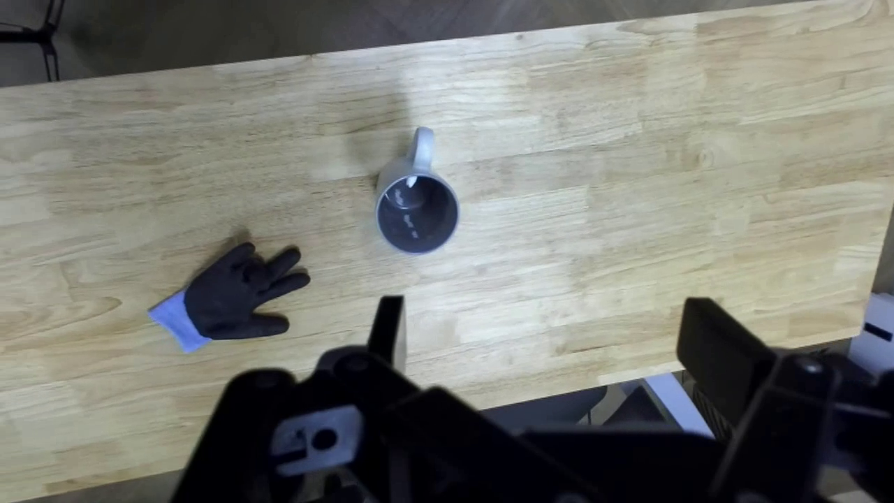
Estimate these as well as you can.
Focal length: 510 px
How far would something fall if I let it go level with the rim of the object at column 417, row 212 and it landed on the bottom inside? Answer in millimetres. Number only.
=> 119
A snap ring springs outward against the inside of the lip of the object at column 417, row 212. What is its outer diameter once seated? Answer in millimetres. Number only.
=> 77
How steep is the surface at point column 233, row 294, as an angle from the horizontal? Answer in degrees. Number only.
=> 5
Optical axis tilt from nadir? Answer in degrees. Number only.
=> 24
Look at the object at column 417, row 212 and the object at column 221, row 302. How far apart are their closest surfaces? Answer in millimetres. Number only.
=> 114
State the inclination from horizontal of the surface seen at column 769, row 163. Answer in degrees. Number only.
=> 0
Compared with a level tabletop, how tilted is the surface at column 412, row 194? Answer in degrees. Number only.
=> 11
